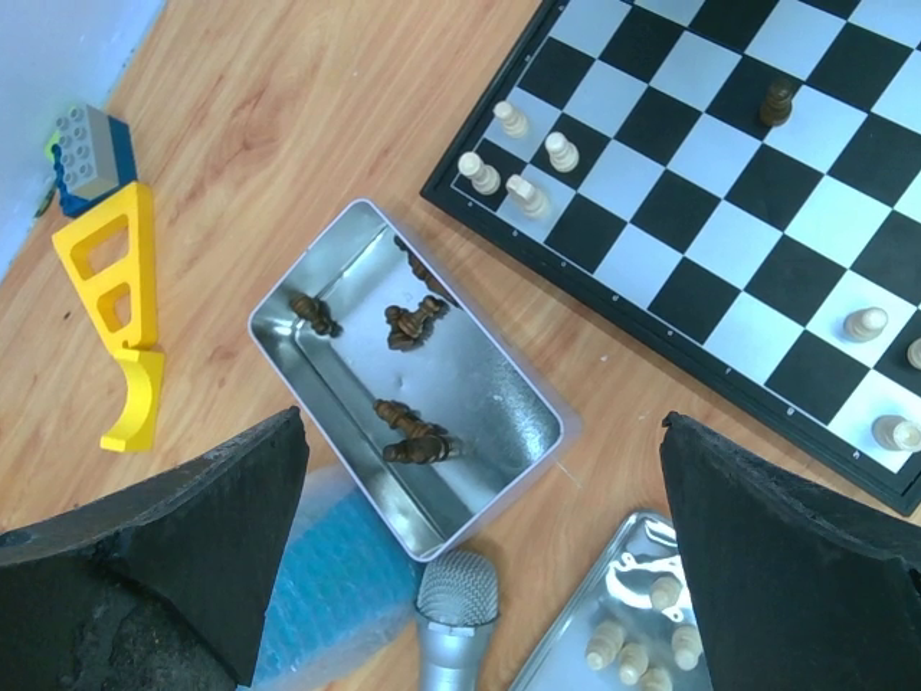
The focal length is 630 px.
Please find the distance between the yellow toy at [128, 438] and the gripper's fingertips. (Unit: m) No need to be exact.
0.41 m.
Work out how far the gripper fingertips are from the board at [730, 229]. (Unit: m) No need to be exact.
0.23 m.
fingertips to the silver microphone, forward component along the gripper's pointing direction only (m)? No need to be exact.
0.03 m.
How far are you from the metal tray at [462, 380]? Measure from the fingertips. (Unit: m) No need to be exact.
0.24 m.
